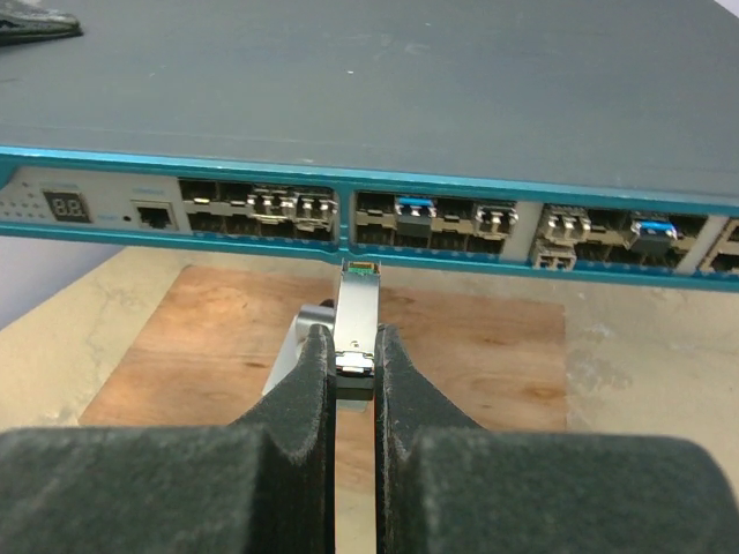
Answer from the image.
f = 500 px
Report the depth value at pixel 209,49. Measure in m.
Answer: 0.26m
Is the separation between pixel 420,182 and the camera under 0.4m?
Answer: Yes
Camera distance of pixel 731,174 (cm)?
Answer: 18cm
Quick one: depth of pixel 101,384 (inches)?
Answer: 20in
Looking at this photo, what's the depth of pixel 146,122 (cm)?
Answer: 20cm
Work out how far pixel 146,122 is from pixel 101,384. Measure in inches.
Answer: 16in
